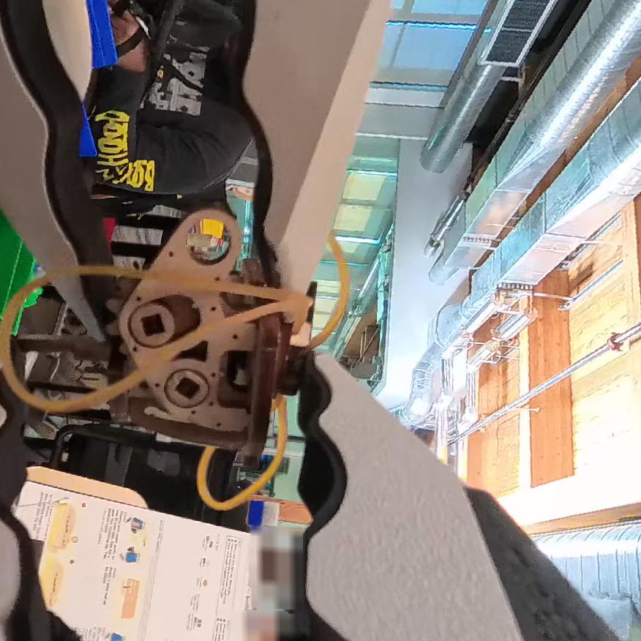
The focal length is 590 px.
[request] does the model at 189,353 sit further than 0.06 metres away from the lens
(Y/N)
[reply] Y.
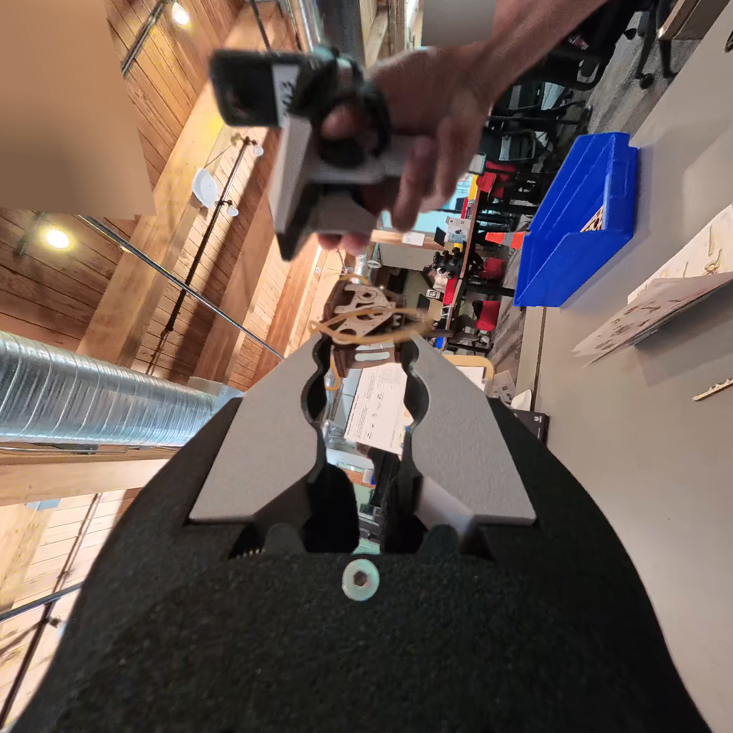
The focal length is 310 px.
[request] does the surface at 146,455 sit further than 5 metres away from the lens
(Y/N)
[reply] N.
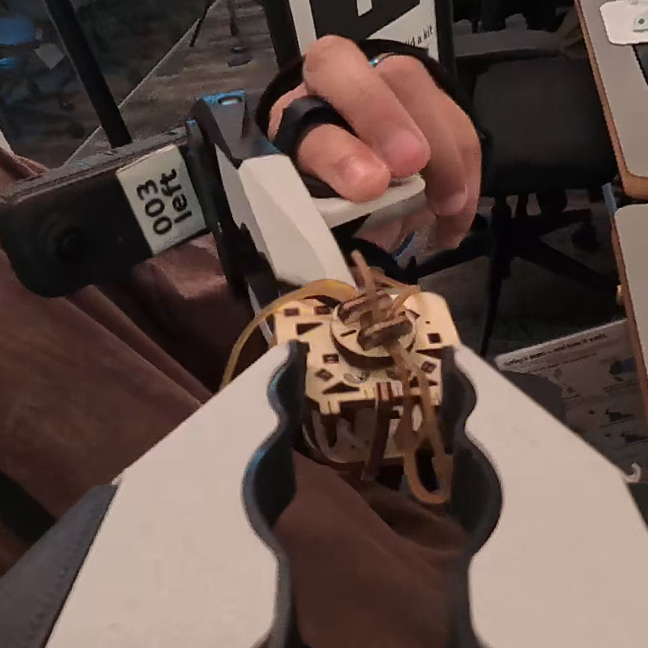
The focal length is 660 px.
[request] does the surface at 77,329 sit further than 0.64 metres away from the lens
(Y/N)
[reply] N.
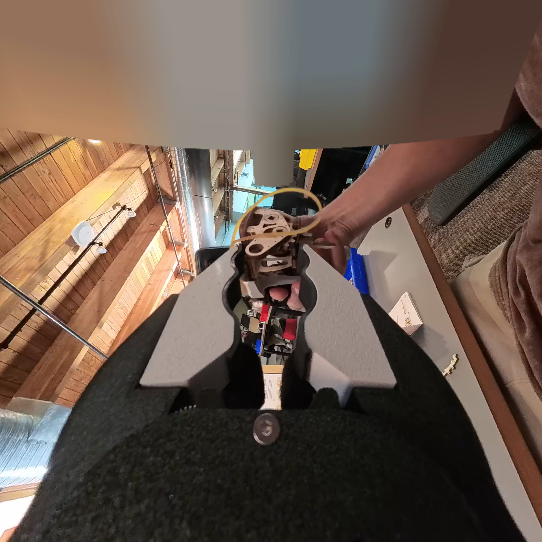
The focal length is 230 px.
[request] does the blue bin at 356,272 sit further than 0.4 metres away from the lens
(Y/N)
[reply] Y.
